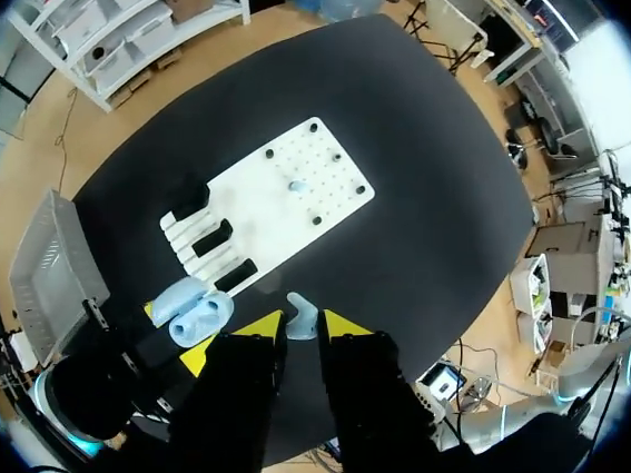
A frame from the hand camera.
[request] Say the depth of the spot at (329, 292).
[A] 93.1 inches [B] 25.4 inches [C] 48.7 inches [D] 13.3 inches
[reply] [D]
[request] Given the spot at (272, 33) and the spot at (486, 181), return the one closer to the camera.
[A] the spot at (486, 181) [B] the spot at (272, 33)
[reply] [A]
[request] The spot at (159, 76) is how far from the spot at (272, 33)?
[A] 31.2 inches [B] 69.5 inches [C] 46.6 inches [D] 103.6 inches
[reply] [A]
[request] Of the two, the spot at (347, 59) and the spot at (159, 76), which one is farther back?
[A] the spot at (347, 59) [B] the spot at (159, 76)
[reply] [B]
